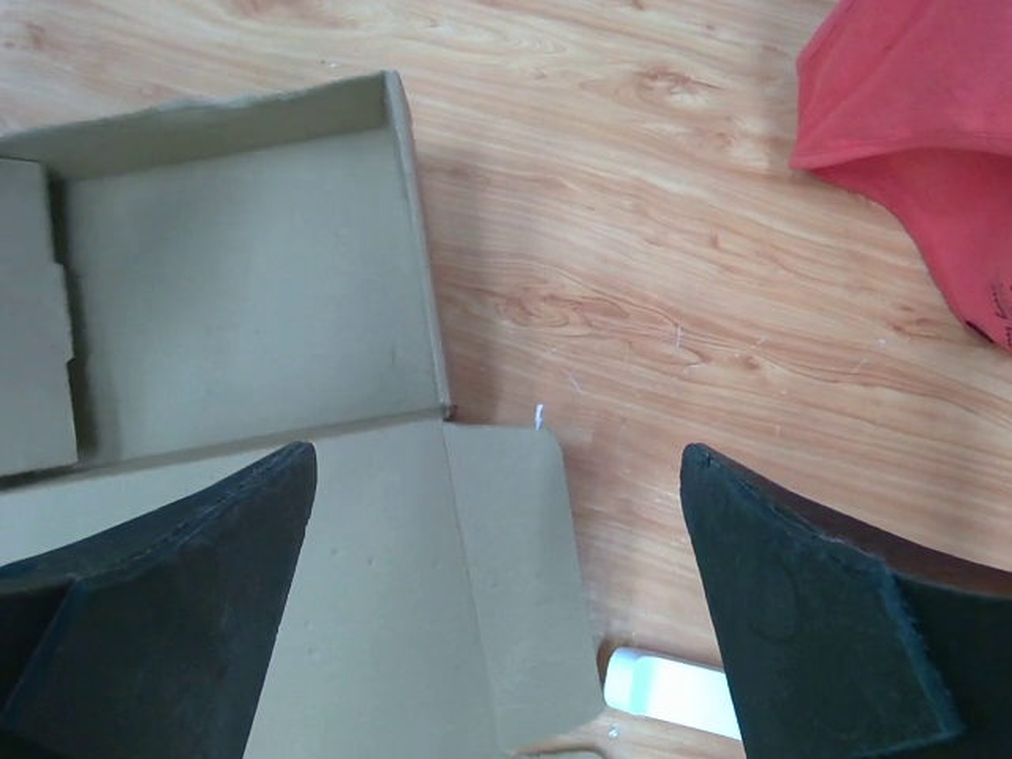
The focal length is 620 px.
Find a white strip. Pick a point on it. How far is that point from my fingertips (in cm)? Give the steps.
Where the fingertips would meet: pixel (475, 456), depth ≈ 14.9 cm
White strip: pixel (652, 687), depth ≈ 31.4 cm
Forward = object depth − fingertip depth = 31.4 − 14.9 = 16.5 cm
Right of the fingertips ≈ 8.4 cm
Down from the fingertips ≈ 14.0 cm
Straight-line distance = √(forward² + right² + down²) = √(16.5² + 8.4² + 14.0²) = 23.2 cm
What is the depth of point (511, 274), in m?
0.39
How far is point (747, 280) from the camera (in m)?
0.39
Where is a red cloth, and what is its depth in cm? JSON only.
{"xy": [905, 79], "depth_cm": 30.0}
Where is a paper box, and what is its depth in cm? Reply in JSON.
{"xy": [241, 241], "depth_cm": 40.3}
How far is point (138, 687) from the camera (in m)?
0.08
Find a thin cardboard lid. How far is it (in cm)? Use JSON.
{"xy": [434, 639], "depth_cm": 33.8}
